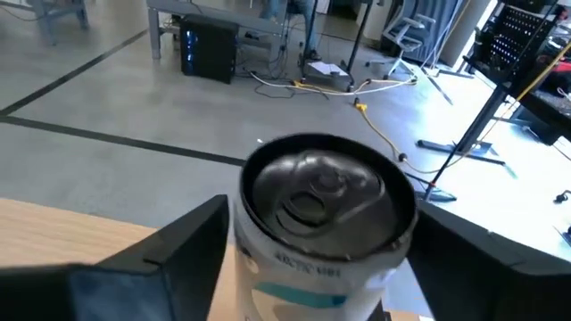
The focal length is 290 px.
How far is the spot at pixel (548, 85) from me, looking through this camera?
5.1 ft
Could you estimate how far the spot at pixel (18, 151) is from the camera?
5.5 ft
Checking: how far is the spot at pixel (456, 55) from my camera right now?
13.1 ft
As seen in the photo, which lies farther from the camera: the spot at pixel (176, 166) or the spot at pixel (19, 45)?
the spot at pixel (19, 45)
Give me the range from the camera to the spot at pixel (449, 92).
12.0 ft
How far off is the spot at pixel (19, 26) from whoever took this picture?
9.5 ft
How far is the spot at pixel (449, 92) to the spot at pixel (176, 166)?
11.4 ft
